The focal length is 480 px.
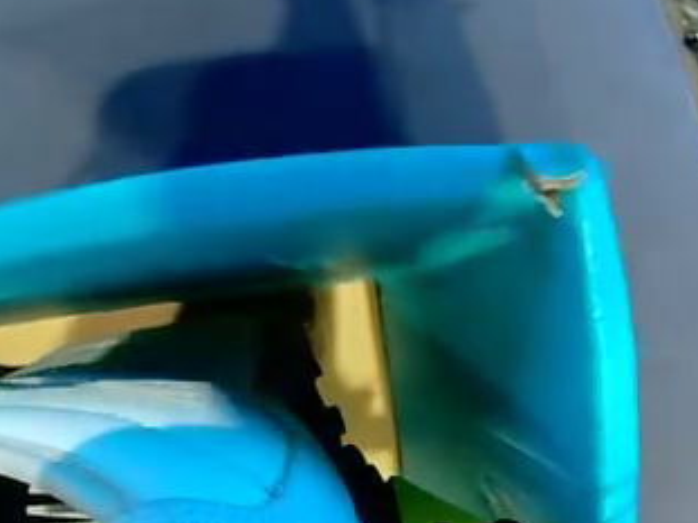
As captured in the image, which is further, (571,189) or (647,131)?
(647,131)

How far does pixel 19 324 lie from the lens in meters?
0.169

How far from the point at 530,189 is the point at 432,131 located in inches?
6.16

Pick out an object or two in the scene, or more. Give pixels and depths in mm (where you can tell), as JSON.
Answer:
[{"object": "teal box", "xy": [512, 333], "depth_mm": 84}, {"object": "shoe", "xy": [90, 506]}]

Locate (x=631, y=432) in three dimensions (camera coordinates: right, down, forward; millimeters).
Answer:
(43, 25, 59)

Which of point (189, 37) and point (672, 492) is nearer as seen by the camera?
point (189, 37)

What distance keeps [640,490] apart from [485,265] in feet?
0.756

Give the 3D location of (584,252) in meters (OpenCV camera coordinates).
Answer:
(0.033, -0.002, 0.061)

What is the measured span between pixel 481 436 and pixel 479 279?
0.125 feet

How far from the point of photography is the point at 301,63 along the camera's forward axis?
0.665 ft

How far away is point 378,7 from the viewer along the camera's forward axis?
0.692 ft

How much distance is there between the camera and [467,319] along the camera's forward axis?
0.346 ft

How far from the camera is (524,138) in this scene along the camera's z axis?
216 mm

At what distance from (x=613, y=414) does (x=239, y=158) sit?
0.568 feet

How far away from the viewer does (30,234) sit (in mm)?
52

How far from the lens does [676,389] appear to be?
0.735 feet

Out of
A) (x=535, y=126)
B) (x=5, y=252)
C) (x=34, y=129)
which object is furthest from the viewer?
(x=535, y=126)

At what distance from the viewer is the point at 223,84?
19.7cm
